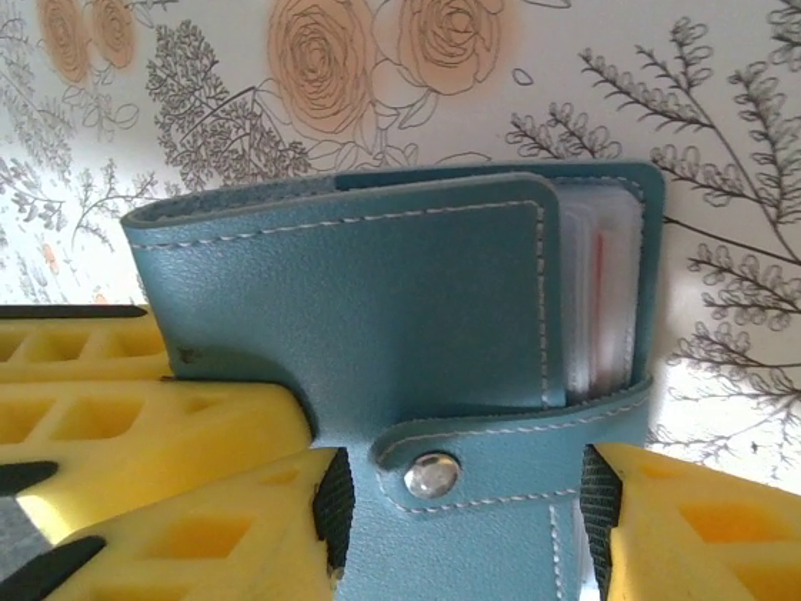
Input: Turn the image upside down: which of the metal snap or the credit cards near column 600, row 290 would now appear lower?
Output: the credit cards
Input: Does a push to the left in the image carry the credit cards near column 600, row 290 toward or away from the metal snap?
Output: toward
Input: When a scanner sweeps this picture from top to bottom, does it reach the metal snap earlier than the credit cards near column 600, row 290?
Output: no
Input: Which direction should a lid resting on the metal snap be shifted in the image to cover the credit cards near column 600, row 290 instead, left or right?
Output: right
